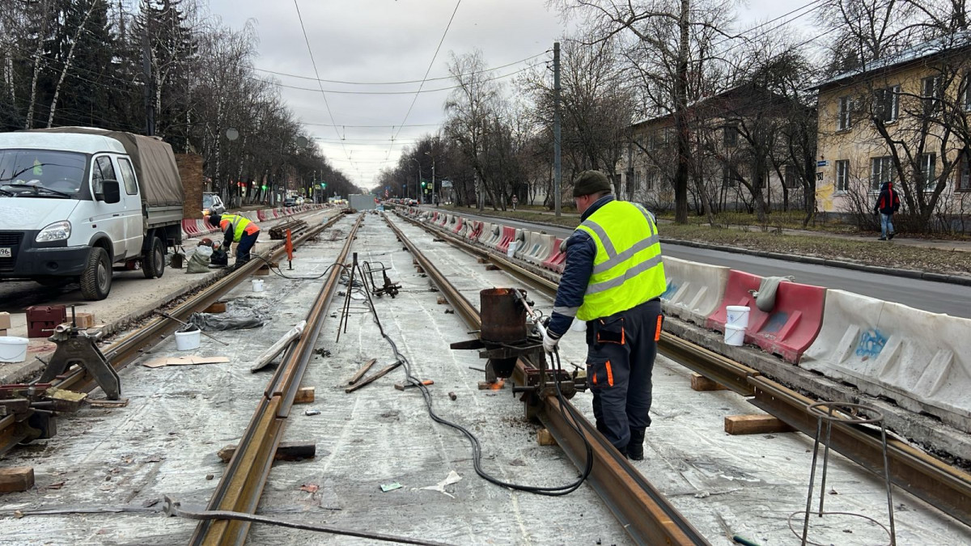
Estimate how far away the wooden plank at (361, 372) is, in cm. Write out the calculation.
Edges: (374, 358), (349, 385)
Physical size: about 36.5 cm
Size in the image = sqrt((374 - 349)^2 + (385 - 358)^2) = 37 px
Focal length: about 670 px
Depth = focal length * physical size / size in the image = 670 * 36.5 / 37 = 660.9 cm
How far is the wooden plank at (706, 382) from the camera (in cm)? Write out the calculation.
Edges: (691, 374), (727, 389)
Physical size: about 35.8 cm
Size in the image = sqrt((727 - 691)^2 + (389 - 374)^2) = 39 px
Depth = focal length * physical size / size in the image = 670 * 35.8 / 39 = 615.0 cm
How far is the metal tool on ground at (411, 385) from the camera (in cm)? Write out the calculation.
Edges: (394, 387), (434, 382)
Physical size: about 37.7 cm
Size in the image = sqrt((434 - 394)^2 + (387 - 382)^2) = 40 px
Depth = focal length * physical size / size in the image = 670 * 37.7 / 40 = 631.5 cm
